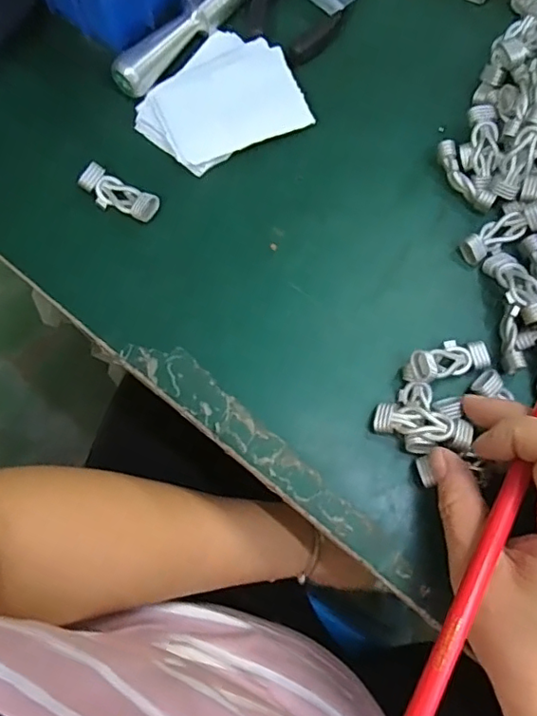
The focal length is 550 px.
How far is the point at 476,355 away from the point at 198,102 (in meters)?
0.209

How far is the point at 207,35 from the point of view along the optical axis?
12.85 inches

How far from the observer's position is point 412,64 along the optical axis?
1.089 feet

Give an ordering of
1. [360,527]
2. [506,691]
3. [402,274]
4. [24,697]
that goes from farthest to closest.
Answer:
[402,274], [360,527], [506,691], [24,697]

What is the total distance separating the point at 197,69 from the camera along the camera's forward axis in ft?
1.063

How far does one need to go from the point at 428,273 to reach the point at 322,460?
0.117m

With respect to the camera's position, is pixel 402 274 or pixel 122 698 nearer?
pixel 122 698

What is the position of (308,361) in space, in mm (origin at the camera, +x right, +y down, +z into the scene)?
(21, 2, 289)

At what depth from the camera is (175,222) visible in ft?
1.008

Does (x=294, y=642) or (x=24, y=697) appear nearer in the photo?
(x=24, y=697)

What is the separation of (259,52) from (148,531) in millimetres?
276

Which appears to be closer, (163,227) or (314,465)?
(314,465)

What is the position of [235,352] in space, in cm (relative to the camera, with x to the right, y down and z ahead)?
(-1.7, -0.3, 29.0)

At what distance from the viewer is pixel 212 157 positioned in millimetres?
308

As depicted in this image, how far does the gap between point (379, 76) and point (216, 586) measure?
314mm

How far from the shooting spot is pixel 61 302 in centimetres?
29.6

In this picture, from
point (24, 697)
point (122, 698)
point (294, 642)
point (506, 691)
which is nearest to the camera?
point (24, 697)

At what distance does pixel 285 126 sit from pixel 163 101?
7.2cm

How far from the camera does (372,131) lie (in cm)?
31.9

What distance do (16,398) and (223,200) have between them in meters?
0.850

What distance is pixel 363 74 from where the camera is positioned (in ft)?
1.071

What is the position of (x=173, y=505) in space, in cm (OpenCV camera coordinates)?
(-5.2, 8.1, 30.4)

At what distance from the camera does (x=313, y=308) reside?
0.971 ft
